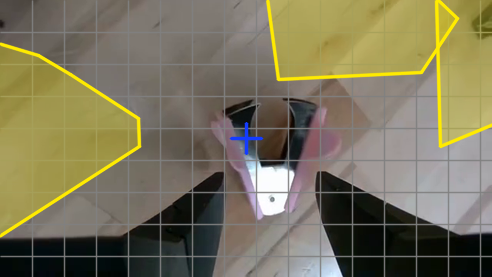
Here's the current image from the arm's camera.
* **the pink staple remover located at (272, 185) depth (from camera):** 11 cm
